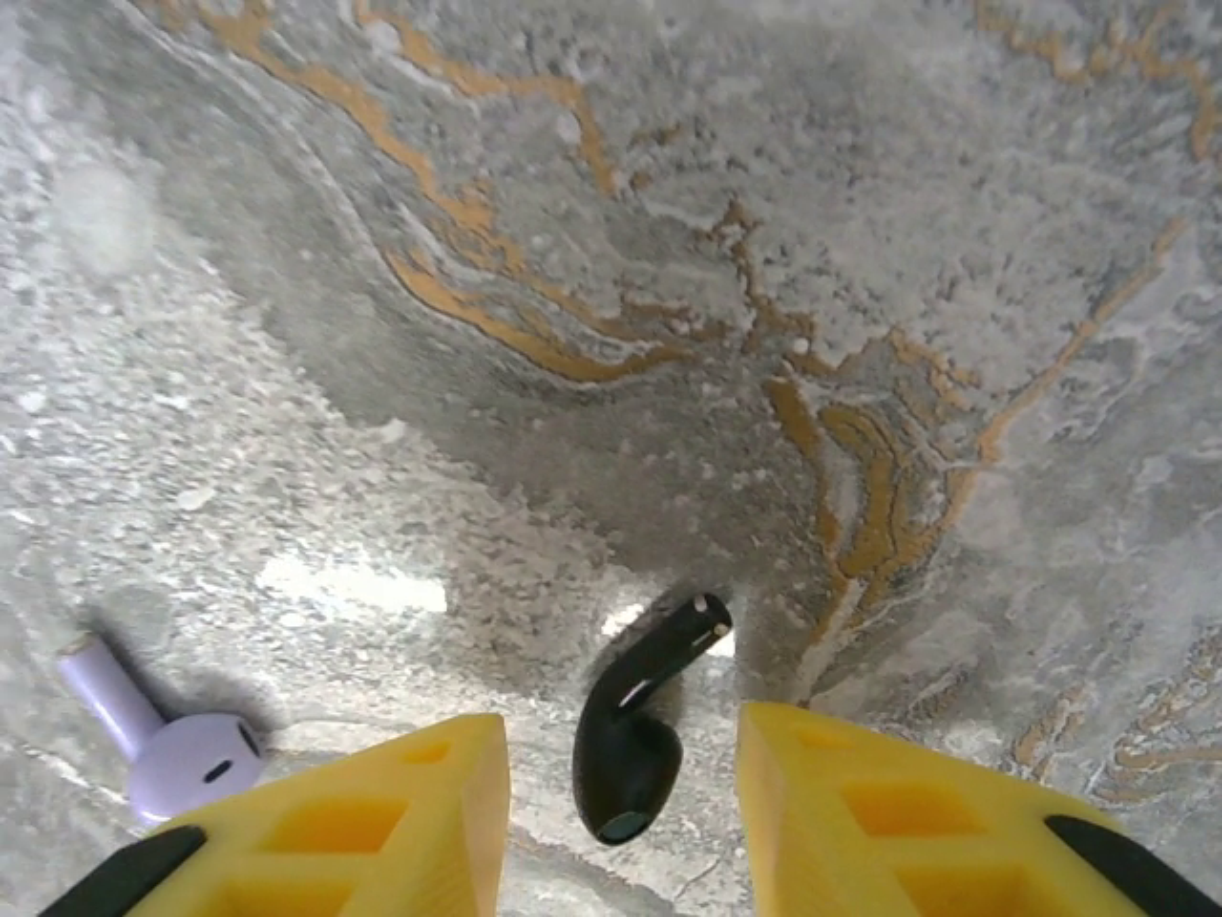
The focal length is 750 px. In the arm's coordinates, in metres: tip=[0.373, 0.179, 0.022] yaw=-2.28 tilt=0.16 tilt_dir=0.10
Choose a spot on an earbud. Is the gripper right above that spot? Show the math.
Earbud: at (625, 753)
Spot straight below the gripper: (624, 727)
Error right in the image ~ 0.000 m
Error up in the image ~ -0.004 m
Image right, in the arm's axes = (cos(yaw), sin(yaw)) = (cos(-2.28), sin(-2.28)) = (-0.651, -0.759)
Image up, in the arm's axes = (-sin(yaw), cos(yaw)) = (0.759, -0.651)
Move = error right * image right + error up * image up = 0.000 * (-0.651, -0.759) + (-0.004) * (0.759, -0.651) = (-0.003, 0.003) m
Target = tip + move = (0.373, 0.179) + (-0.003, 0.003) = (0.370, 0.182) m
Length of the move = sqrt((-0.003)**2 + 0.003**2) = 0.004 m
Lined up (within 0.02 m)? 0.004 < 0.02, so yes
